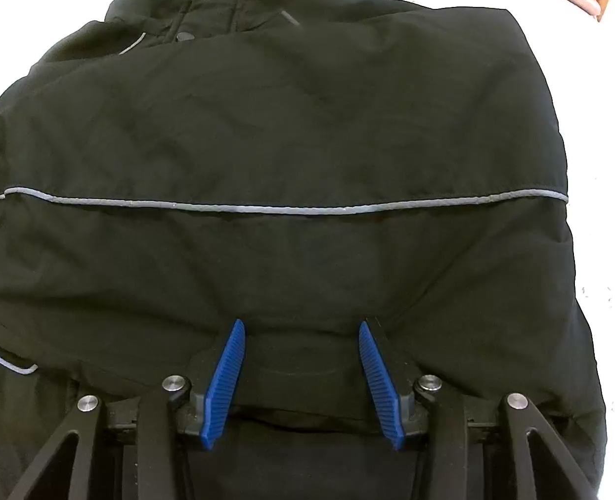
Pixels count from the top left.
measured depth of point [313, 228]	0.117 m
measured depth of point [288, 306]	0.111 m
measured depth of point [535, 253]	0.103 m
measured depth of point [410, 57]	0.124 m
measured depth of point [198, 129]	0.124 m
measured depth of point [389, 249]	0.115 m
